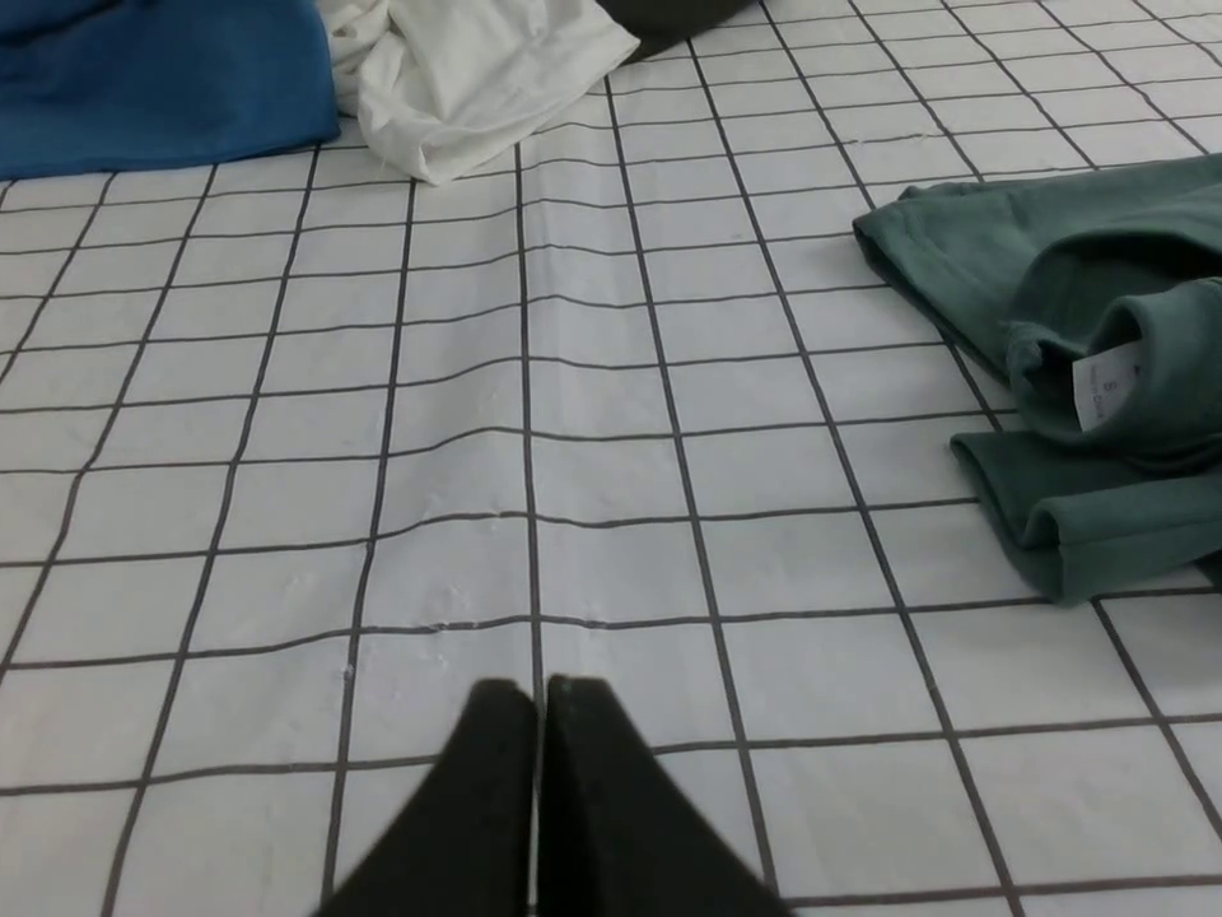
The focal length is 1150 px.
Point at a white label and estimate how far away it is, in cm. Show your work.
Pixel: (1105, 386)
Edges: (1102, 351), (1117, 411)
Size in pixels = sqrt((1117 - 1102)**2 + (411 - 351)**2) = 62 px
True size ~ 1.6 cm
Depth = focal length * true size / size in pixels = 1150 * 1.6 / 62 = 29.7 cm
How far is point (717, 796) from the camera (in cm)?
25.9
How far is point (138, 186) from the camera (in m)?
0.536
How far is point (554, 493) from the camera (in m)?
0.341
